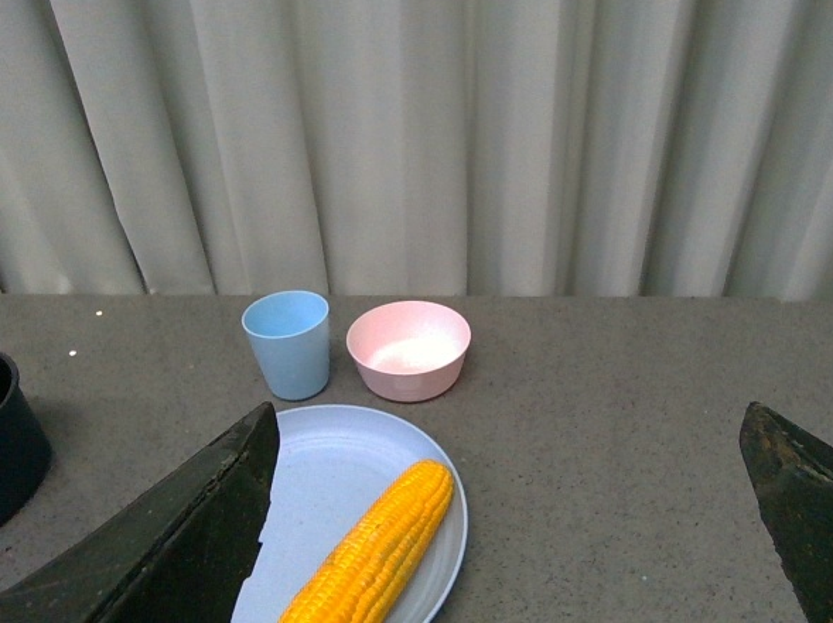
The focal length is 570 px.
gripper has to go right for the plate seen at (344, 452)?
No.
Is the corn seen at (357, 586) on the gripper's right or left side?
Left.
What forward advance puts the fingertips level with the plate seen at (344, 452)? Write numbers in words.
Two hundred sixty-four millimetres.
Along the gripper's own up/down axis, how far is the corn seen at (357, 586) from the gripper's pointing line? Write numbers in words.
Down two hundred forty millimetres.
